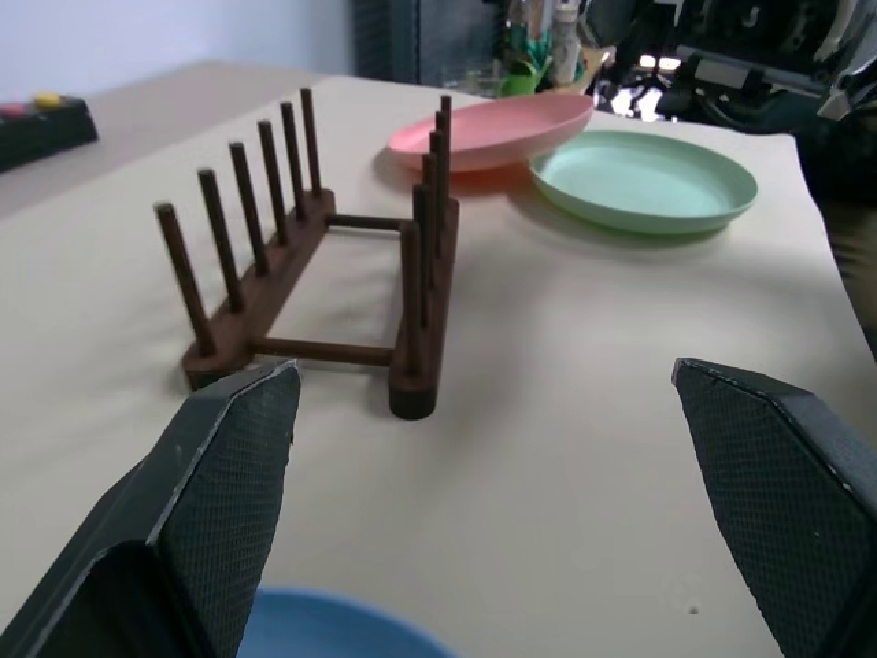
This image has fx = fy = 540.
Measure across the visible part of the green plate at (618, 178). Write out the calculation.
Physical size ~ 18.2 cm
Edge pixels: (530, 164), (752, 201)
Size in the image = sqrt((752 - 530)**2 + (201 - 164)**2) = 225 px
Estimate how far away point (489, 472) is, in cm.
23.4
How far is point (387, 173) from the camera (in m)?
0.494
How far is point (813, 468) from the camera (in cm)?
6.6
